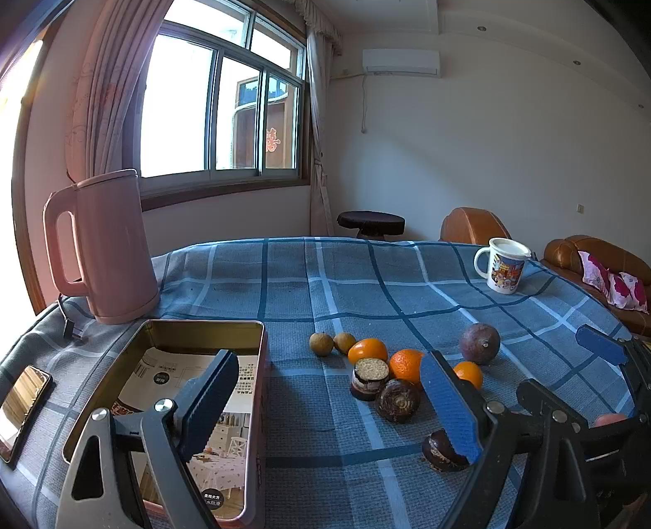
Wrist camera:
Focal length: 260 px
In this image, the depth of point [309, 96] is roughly seven feet.
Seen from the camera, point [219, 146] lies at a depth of five feet.
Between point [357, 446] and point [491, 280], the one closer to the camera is point [357, 446].
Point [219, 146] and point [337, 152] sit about five feet from each other.
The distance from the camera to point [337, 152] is eight feet.
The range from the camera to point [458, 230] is five feet.
